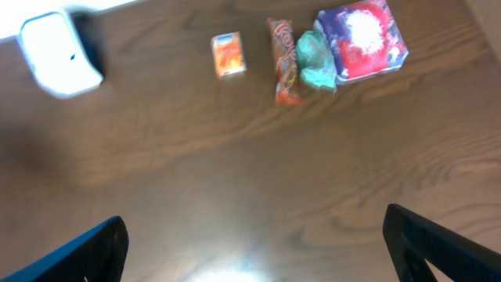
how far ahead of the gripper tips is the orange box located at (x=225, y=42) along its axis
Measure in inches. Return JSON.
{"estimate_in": 17.3}
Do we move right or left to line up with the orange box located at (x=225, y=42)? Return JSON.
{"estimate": "left"}
